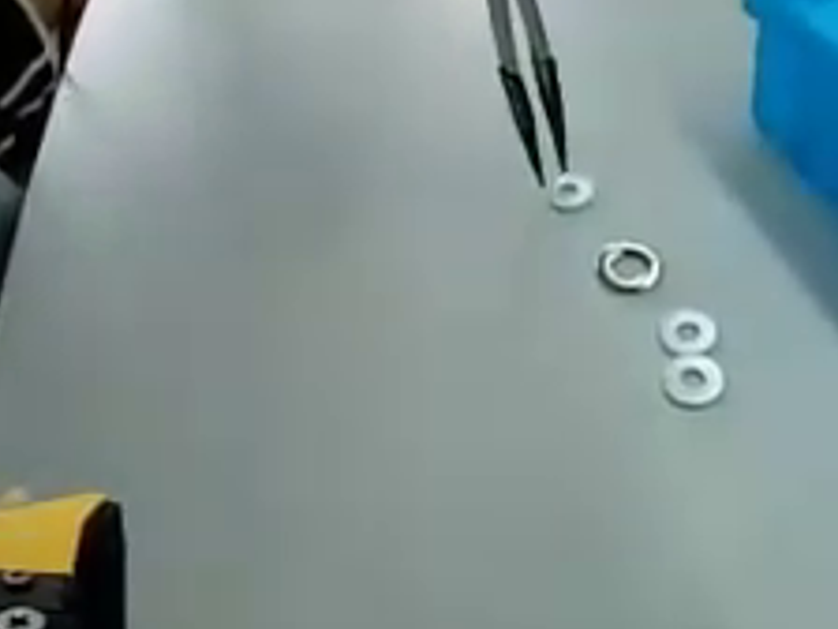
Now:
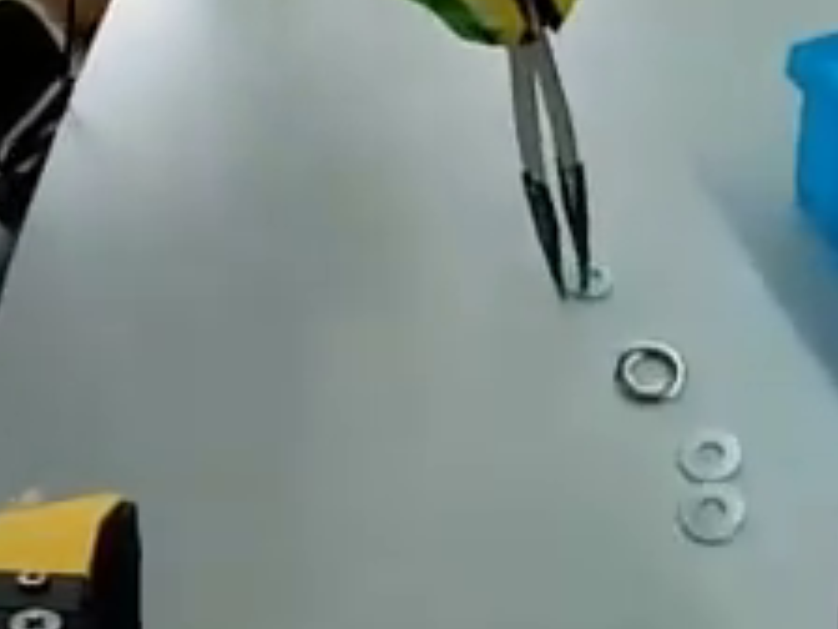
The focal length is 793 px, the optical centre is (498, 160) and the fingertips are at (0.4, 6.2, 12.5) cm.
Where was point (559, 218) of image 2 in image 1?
[535, 107]
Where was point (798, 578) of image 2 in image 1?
[773, 439]
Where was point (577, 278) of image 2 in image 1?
[556, 177]
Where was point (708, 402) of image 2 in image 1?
[684, 291]
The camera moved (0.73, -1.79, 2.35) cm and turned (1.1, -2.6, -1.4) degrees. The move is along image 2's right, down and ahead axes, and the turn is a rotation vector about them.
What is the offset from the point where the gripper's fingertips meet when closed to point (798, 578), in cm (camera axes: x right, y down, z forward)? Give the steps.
In image 1: (773, 439)
Lens distortion: too large to triangulate
Depth by eye ≈ 15.0 cm
Right of the camera ≈ 6.7 cm
Down from the camera ≈ 9.3 cm
From the fingertips = (right, down, depth) - fingertips = (6.7, 9.3, 15.0) - (0.4, 6.2, 12.5) = (6.3, 3.1, 2.5) cm
Is that point where the fingertips would close? no
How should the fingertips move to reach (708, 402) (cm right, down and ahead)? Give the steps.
In image 1: (684, 291)
Lens distortion: too large to triangulate
Depth by eye ≈ 19.2 cm
Right of the camera ≈ 5.4 cm
Down from the camera ≈ 6.2 cm
From the fingertips = (right, down, depth) - fingertips = (5.4, 6.2, 19.2) - (0.4, 6.2, 12.5) = (5.0, 0.0, 6.7) cm
Is that point where the fingertips would close? no
